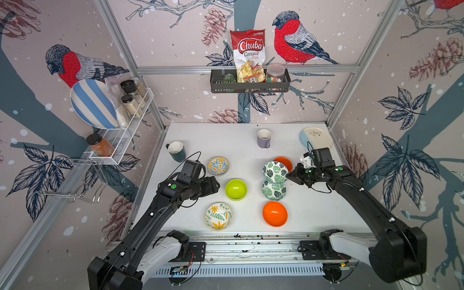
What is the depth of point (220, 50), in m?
0.904
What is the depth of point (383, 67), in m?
0.828
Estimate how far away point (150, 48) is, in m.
0.897
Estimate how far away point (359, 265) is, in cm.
71.6
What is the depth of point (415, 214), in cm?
68.3
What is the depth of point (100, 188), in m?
0.651
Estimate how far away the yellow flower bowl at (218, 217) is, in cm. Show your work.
Edges: (206, 211), (230, 223)
Actual size ~ 12.1 cm
Size in pixels = sqrt((230 - 206)**2 + (223 - 211)**2) = 27 px
Focal length ~ 180 px
Distance from the camera = focal length * actual size / size in pixels = 180 * 12.1 / 27 = 80.7 cm
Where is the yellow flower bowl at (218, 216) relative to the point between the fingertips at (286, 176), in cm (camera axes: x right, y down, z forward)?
-31.6, 19.4, 1.6
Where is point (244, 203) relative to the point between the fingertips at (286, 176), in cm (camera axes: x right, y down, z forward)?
-19.3, 15.0, 6.8
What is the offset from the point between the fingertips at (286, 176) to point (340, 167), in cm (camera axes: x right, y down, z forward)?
11.8, -7.6, -22.2
